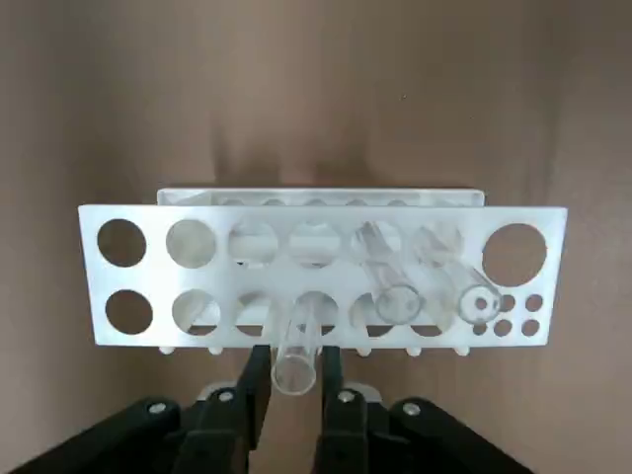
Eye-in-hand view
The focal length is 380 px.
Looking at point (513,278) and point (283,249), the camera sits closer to point (283,249).
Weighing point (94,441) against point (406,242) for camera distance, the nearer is point (94,441).
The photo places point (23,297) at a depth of 282 mm.
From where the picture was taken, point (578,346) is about 291 mm away.
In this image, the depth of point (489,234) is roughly 176 mm.
